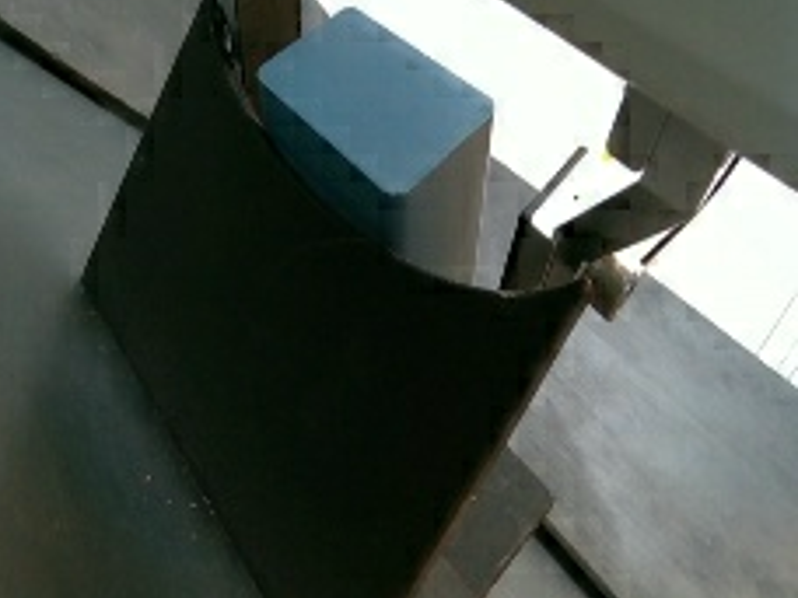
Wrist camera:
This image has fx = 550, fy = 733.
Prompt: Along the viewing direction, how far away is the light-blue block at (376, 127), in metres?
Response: ~0.117 m

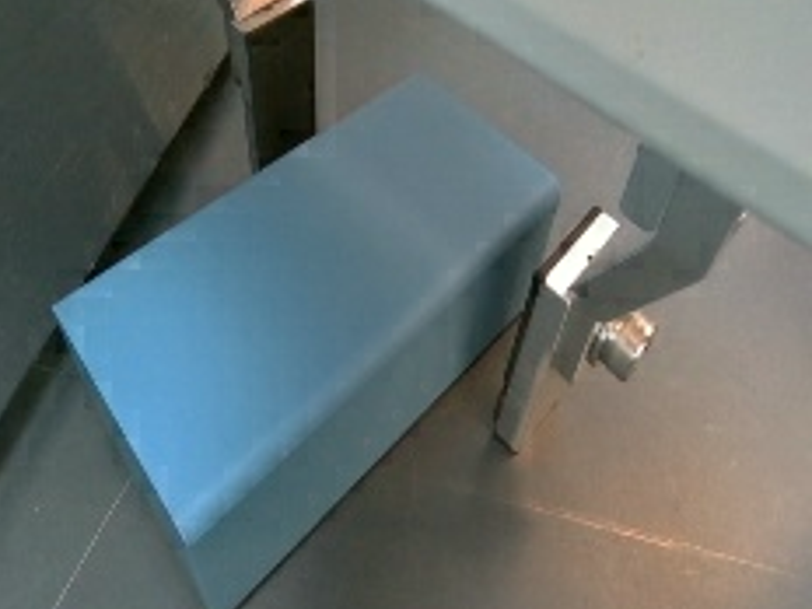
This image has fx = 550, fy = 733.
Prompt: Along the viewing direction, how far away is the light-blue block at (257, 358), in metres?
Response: ~0.099 m

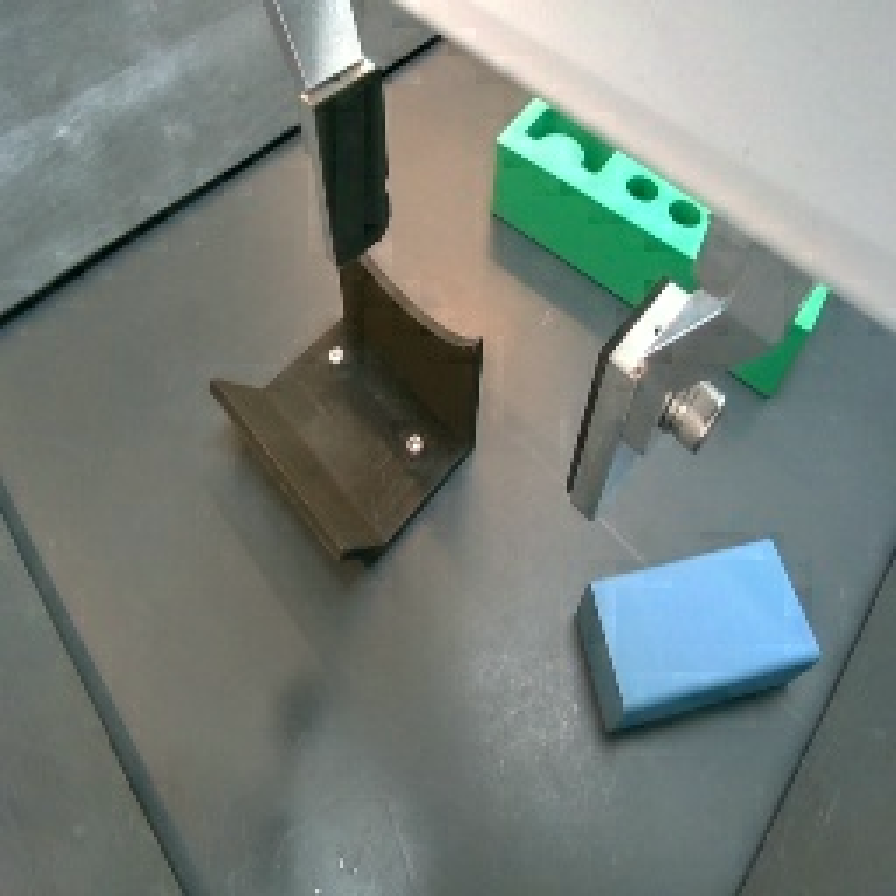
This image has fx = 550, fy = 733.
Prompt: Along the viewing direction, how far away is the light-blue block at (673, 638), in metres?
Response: ~0.259 m

